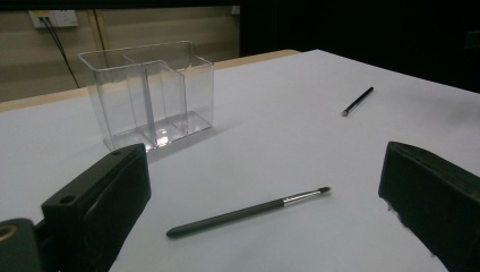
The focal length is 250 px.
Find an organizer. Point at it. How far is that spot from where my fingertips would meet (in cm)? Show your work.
Where the fingertips would meet: pixel (262, 150), depth ≈ 11.2 cm
Organizer: pixel (151, 81), depth ≈ 24.0 cm
Forward = object depth - fingertip depth = 24.0 - 11.2 = 12.8 cm
Right of the fingertips ≈ -9.8 cm
Down from the fingertips ≈ -6.0 cm
Straight-line distance = √(forward² + right² + down²) = √(12.8² + (-9.8)² + (-6.0)²) = 17.2 cm
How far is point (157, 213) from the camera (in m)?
0.209
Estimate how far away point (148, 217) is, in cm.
20.6
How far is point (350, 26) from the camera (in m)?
1.113
